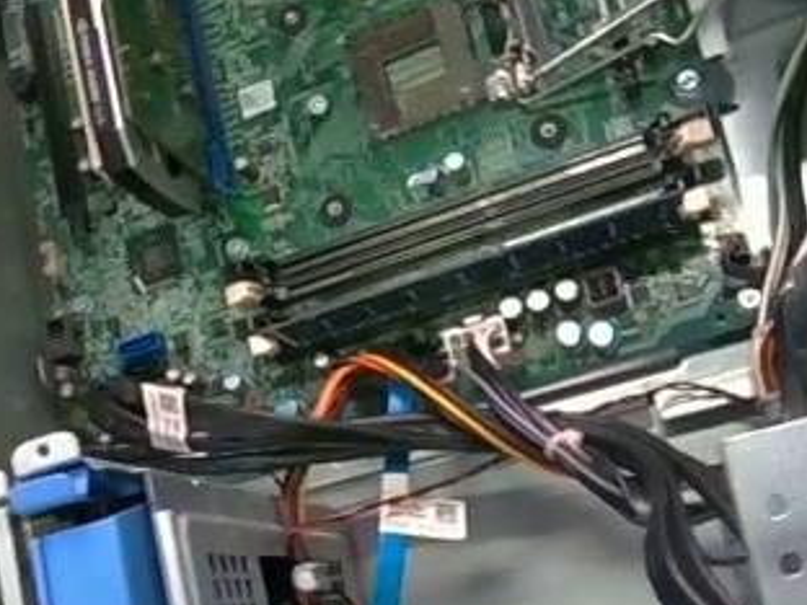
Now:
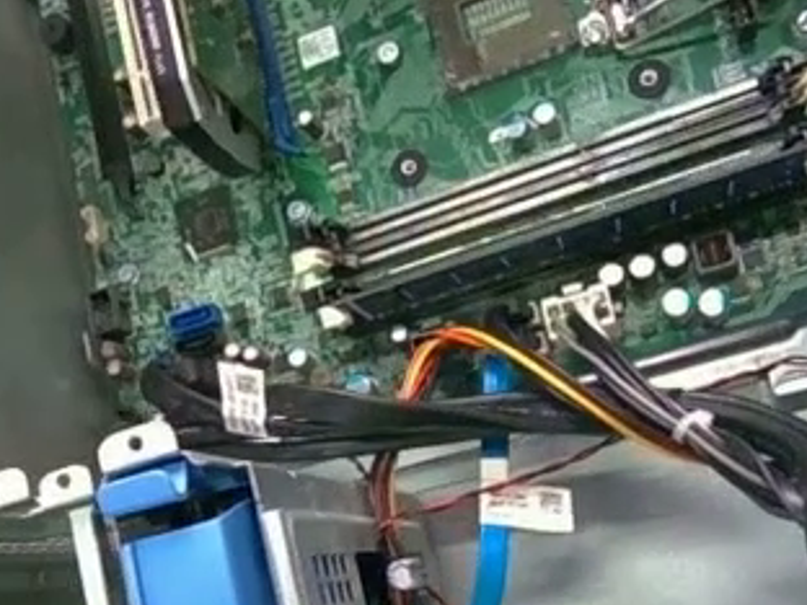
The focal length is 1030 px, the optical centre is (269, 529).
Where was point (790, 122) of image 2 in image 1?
[667, 172]
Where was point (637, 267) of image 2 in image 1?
[534, 301]
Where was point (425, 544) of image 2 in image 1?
[346, 555]
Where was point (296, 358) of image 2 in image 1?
[231, 382]
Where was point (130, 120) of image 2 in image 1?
[85, 164]
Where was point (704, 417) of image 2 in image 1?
[574, 436]
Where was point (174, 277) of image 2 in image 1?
[124, 308]
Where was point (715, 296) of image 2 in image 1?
[604, 328]
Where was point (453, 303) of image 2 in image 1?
[370, 333]
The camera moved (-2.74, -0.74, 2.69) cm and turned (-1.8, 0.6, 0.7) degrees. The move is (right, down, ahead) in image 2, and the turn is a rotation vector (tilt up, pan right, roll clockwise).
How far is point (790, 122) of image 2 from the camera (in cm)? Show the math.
In image 1: (667, 172)
Lens distortion: small
Corrected for the turn = (667, 172) rotated by (1.8, -0.6, -0.7) degrees = (655, 132)
Parallax in x = 655 - 790 = -135 px
Pixels from centre = 655 - 269 = 386 px
Depth = (focal length · move right - pixels from centre · move ahead) / parallax = (1030 · (-2.74) - 386 · 2.69) / (-135) = (-2822.2 - 1038.34) / (-135) = -3860.54 / (-135) = 28.6 cm
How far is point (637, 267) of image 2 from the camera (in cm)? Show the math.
In image 1: (534, 301)
Lens distortion: small
Corrected for the turn = (534, 301) rotated by (1.8, -0.6, -0.7) degrees = (521, 264)
Parallax in x = 521 - 637 = -116 px
Pixels from centre = 521 - 269 = 252 px
Depth = (focal length · move right - pixels from centre · move ahead) / parallax = (1030 · (-2.74) - 252 · 2.69) / (-116) = (-2822.2 - 677.88) / (-116) = -3500.08 / (-116) = 30.2 cm
